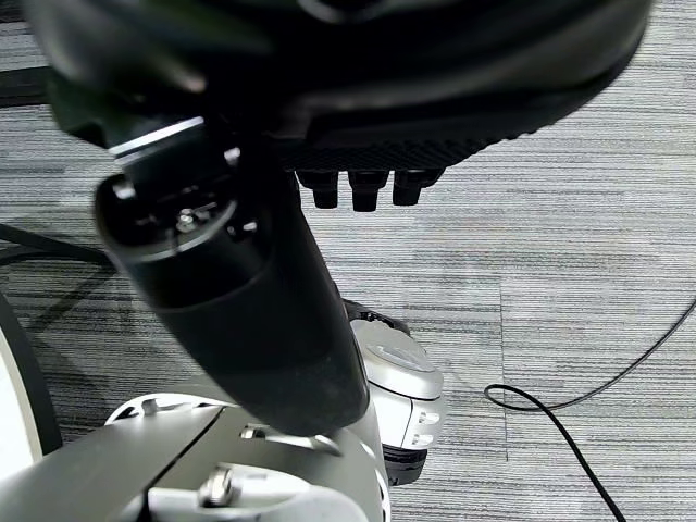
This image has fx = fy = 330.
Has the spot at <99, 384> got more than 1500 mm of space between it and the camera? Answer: No.
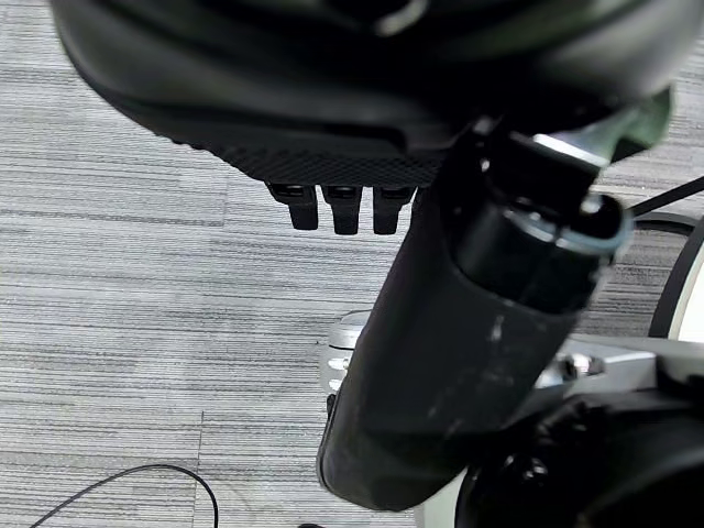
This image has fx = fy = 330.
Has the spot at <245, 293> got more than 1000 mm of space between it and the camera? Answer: No.
